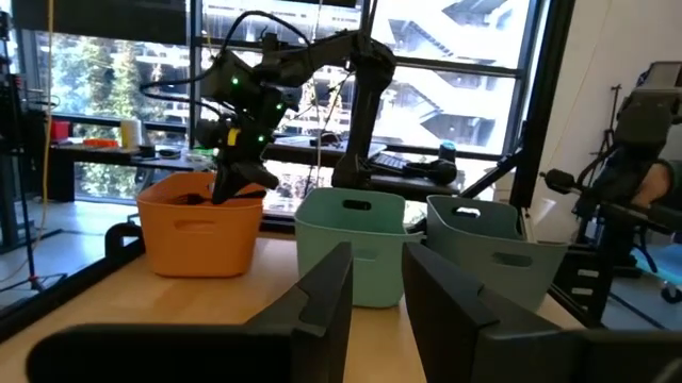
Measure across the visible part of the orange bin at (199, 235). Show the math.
Real size: about 17.2 cm
Edge pixels: (142, 224), (259, 224)
Size in pixels = 259 - 142 = 117 px
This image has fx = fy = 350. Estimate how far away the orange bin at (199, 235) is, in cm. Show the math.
Distance from the camera = focal length * real size / size in pixels = 350 * 17.2 / 117 = 51.5 cm
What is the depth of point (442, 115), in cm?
321.1
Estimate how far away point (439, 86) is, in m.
3.15
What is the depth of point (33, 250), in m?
2.42
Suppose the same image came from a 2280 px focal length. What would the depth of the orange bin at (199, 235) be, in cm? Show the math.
Distance from the camera = focal length * real size / size in pixels = 2280 * 17.2 / 117 = 335.2 cm
